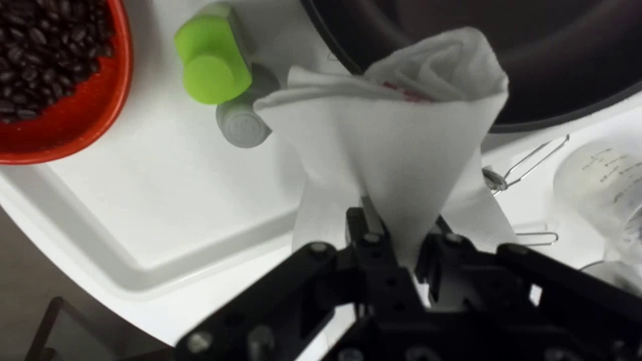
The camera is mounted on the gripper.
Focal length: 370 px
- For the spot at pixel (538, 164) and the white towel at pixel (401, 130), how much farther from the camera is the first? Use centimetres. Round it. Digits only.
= 20
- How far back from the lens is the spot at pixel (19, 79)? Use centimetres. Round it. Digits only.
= 23
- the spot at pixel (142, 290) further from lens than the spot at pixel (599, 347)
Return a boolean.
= True
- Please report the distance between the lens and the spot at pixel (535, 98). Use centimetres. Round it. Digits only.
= 25
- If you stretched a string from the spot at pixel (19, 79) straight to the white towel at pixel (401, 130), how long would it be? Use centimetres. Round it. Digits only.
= 24
